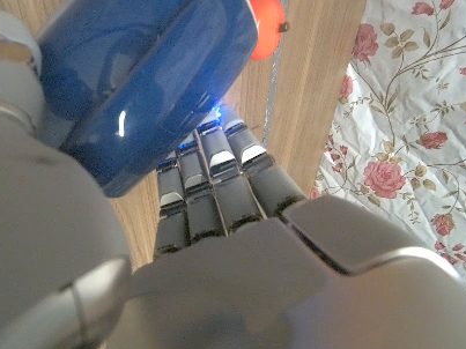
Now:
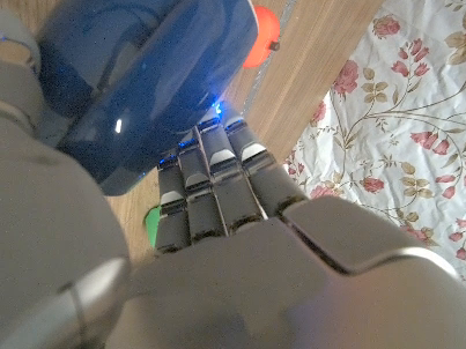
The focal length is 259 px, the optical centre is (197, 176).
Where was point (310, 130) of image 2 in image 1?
[342, 108]
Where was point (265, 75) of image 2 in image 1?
[280, 66]
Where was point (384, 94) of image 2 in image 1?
[413, 41]
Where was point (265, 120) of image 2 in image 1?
[292, 112]
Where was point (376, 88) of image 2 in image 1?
[401, 39]
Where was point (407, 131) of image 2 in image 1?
[454, 68]
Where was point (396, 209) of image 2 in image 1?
out of view
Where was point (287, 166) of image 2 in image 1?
[328, 154]
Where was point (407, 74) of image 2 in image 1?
[432, 11]
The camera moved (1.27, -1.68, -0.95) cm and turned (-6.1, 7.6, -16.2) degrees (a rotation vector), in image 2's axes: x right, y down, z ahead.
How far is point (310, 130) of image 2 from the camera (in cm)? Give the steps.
Same point in image 1: (342, 108)
Lens distortion: small, but non-square pixels can throw off triangulation
Estimated depth ≈ 63.0 cm
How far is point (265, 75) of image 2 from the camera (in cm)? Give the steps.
Same point in image 1: (280, 66)
Lens distortion: small, but non-square pixels can throw off triangulation
Estimated depth ≈ 40.2 cm
